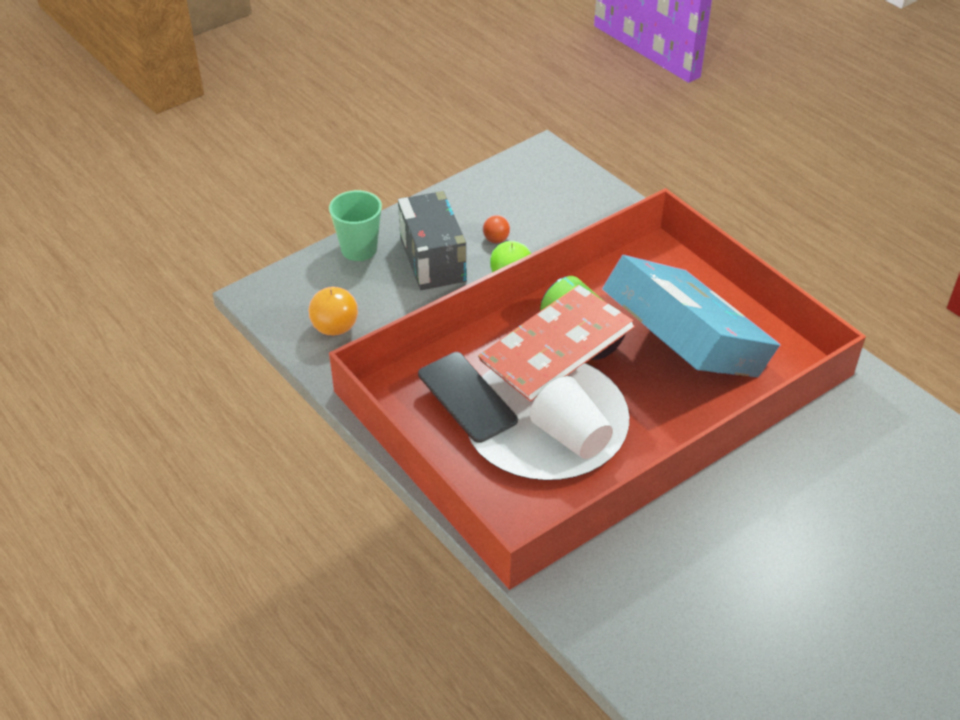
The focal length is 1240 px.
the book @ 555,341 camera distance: 1.6 m.
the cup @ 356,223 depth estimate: 1.8 m.
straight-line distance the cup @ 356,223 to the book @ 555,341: 0.4 m.
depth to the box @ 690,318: 1.6 m.
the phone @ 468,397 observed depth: 1.6 m.
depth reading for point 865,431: 1.6 m.
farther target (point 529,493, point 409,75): Point 409,75.
